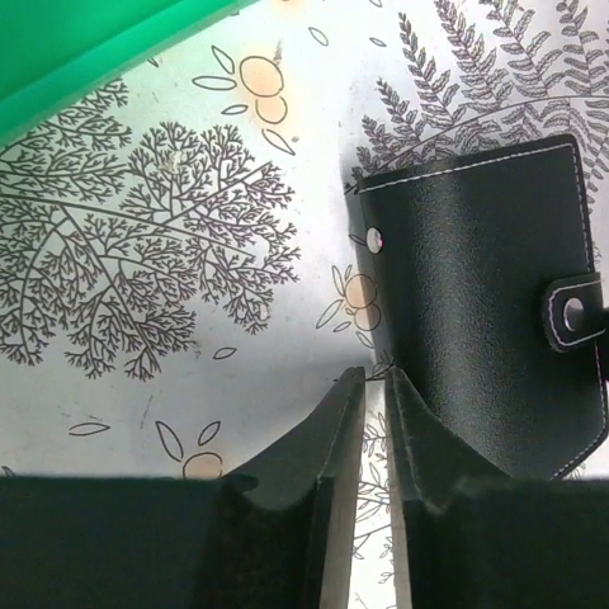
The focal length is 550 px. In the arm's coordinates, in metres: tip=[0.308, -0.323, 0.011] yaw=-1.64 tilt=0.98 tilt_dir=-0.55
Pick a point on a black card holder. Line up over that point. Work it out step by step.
Black card holder: pixel (480, 216)
Going straight down, the gripper lands at: (369, 377)
Gap right in the image: about 0.025 m
Gap up in the image: about 0.044 m
Image right, in the arm's axes = (cos(yaw), sin(yaw)) = (cos(-1.64), sin(-1.64)) = (-0.069, -0.998)
Image up, in the arm's axes = (-sin(yaw), cos(yaw)) = (0.998, -0.069)
Move = gap right * image right + gap up * image up = 0.025 * (-0.069, -0.998) + 0.044 * (0.998, -0.069) = (0.042, -0.028) m
New position = tip + move = (0.308, -0.323) + (0.042, -0.028) = (0.350, -0.351) m
Distance to move = sqrt(0.042^2 + (-0.028)^2) = 0.050 m
Lined up already (within 0.02 m)? 0.050 >= 0.02, so no
